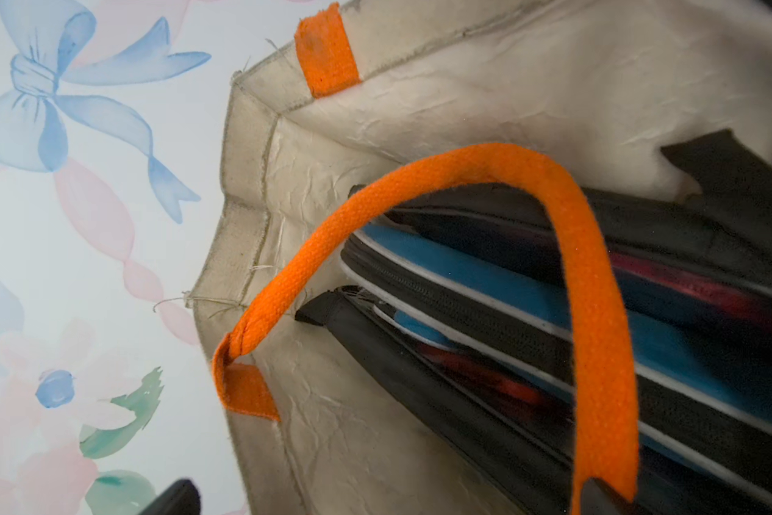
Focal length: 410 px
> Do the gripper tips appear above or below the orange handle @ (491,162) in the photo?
below
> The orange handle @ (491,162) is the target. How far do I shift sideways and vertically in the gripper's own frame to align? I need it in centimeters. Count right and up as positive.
(3.6, 5.1)
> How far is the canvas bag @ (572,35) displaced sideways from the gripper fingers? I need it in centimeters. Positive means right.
5.6
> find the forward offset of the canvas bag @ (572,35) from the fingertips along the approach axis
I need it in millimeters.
81
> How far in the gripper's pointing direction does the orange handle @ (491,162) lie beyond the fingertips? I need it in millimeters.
87
